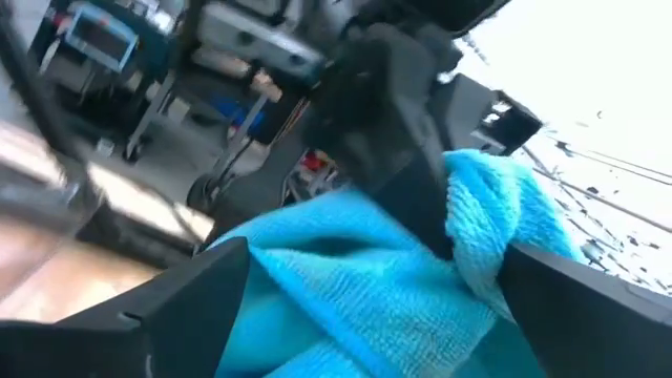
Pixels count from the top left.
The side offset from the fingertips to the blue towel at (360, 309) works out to 0.4 centimeters to the left.
